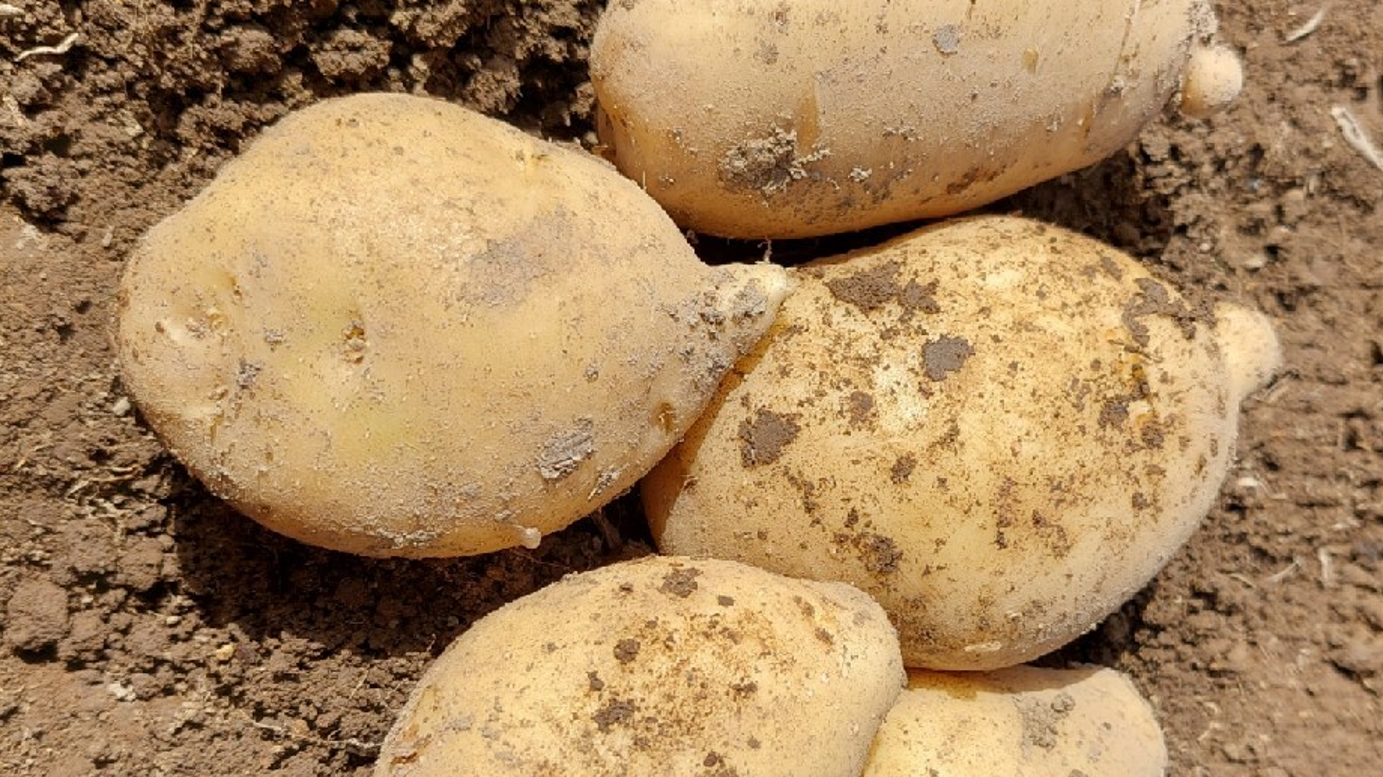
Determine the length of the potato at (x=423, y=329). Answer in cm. 9.6 centimeters
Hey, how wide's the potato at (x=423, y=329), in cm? 6.8 centimeters
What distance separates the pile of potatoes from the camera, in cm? 24.4 centimeters
